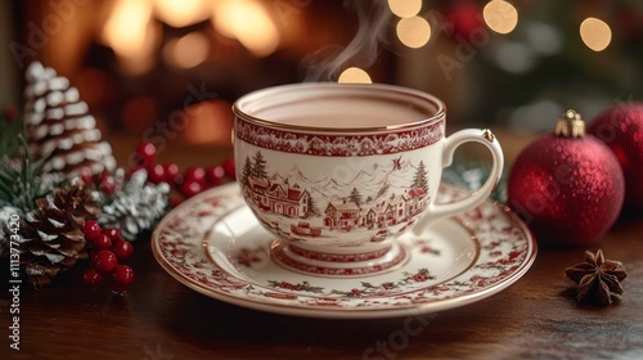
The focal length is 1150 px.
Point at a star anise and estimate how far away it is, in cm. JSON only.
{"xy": [597, 278], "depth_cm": 47.9}
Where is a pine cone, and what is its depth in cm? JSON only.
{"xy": [62, 126], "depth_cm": 58.3}
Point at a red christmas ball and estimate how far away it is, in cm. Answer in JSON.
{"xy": [566, 185], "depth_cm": 51.9}
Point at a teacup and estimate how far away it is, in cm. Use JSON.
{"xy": [346, 170], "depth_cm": 46.8}
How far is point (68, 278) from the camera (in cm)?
49.5
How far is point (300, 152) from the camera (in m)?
0.467
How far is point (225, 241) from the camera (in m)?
0.529
